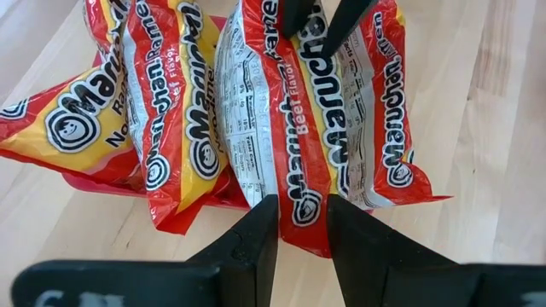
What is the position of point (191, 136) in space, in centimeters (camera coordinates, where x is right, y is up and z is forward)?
(-3.8, 0.9, 12.6)

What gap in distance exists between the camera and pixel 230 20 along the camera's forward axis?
0.134 meters

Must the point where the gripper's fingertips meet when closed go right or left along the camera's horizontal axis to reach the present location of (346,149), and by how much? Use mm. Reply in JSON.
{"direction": "right", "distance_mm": 20}

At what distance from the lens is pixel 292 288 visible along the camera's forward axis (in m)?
0.206

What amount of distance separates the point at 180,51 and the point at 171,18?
2.1 centimetres

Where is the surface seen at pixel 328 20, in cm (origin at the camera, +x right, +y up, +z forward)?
(5.2, 13.4, 27.0)

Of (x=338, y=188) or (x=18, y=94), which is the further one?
(x=18, y=94)

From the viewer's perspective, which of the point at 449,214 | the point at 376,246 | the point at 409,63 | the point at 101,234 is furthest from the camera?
the point at 409,63

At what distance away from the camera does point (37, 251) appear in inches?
7.97

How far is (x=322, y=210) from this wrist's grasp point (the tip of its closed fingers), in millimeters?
9

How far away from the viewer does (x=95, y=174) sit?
15.0cm

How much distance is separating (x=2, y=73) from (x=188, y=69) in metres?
0.221

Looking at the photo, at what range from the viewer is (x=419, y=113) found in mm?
251

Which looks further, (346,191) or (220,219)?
(220,219)

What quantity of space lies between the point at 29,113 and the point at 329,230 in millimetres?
145

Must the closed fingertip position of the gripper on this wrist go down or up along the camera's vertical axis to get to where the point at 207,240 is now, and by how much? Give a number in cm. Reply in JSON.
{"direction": "down", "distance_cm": 4.5}

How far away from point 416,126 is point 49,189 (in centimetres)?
31.1

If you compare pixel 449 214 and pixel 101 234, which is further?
pixel 449 214

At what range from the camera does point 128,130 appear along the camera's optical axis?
0.488 feet

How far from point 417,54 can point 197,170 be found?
0.817 ft

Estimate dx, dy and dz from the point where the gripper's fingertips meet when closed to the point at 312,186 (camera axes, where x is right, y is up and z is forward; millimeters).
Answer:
(5, 7, 3)

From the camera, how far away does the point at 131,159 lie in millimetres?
156

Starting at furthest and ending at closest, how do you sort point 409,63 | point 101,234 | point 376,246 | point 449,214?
point 409,63 → point 449,214 → point 101,234 → point 376,246

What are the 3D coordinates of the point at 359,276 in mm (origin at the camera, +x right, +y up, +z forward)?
(22, -32, 73)

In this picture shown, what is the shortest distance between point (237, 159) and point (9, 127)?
0.105m

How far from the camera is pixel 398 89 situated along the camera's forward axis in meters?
0.134

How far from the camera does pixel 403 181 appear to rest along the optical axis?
129mm
